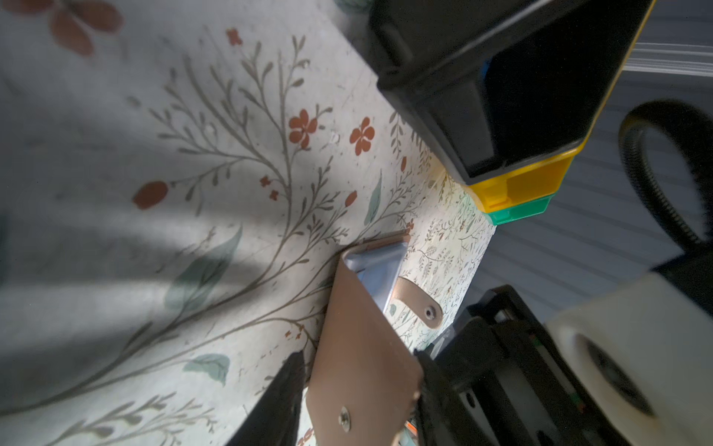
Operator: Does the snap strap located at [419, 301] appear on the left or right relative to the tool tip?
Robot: right
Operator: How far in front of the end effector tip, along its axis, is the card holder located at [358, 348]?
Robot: about 1.6 cm
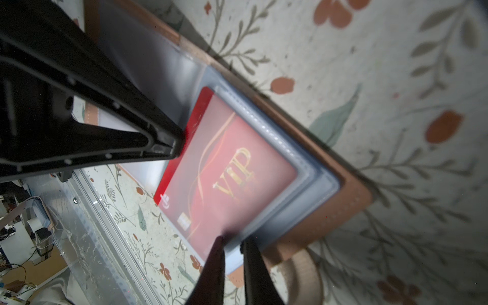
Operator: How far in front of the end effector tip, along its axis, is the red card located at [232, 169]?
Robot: about 0.7 cm
